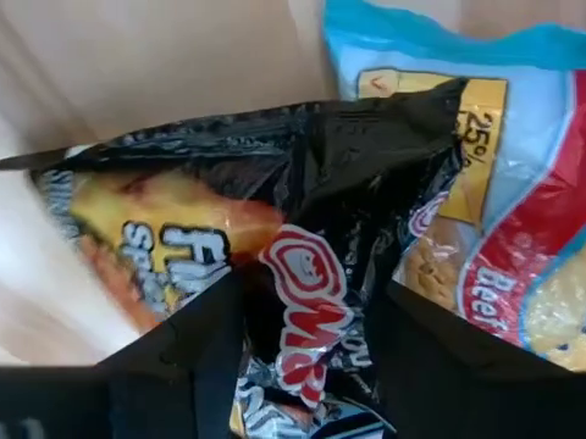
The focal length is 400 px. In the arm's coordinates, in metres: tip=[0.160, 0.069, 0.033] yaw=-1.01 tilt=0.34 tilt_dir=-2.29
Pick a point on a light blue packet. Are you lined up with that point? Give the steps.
Light blue packet: at (557, 218)
Going straight down, the gripper lands at: (305, 289)
Gap right in the image ≈ 0.058 m
Gap up in the image ≈ 0.026 m
Image right, in the arm's axes = (cos(yaw), sin(yaw)) = (cos(-1.01), sin(-1.01)) = (0.532, -0.847)
Image up, in the arm's axes = (-sin(yaw), cos(yaw)) = (0.847, 0.532)
Move = gap right × image right + gap up × image up = 0.058 × (0.532, -0.847) + 0.026 × (0.847, 0.532) = (0.053, -0.035) m
New position = tip + move = (0.160, 0.069) + (0.053, -0.035) = (0.213, 0.034) m
Distance to move = √(0.053² + (-0.035)²) = 0.064 m
Lined up (within 0.02 m)? 0.064 ≥ 0.02, so no
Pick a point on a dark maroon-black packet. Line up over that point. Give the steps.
Dark maroon-black packet: at (238, 232)
Going straight down, the gripper lands at: (305, 289)
Gap right in the image ≈ -0.017 m
Gap up in the image ≈ 0.024 m
Image right, in the arm's axes = (cos(yaw), sin(yaw)) = (cos(-1.01), sin(-1.01)) = (0.532, -0.847)
Image up, in the arm's axes = (-sin(yaw), cos(yaw)) = (0.847, 0.532)
Move = gap right × image right + gap up × image up = -0.017 × (0.532, -0.847) + 0.024 × (0.847, 0.532) = (0.011, 0.027) m
New position = tip + move = (0.160, 0.069) + (0.011, 0.027) = (0.171, 0.096) m
Distance to move = √(0.011² + 0.027²) = 0.029 m
Lined up before the move (within 0.02 m)? 0.029 ≥ 0.02, so no
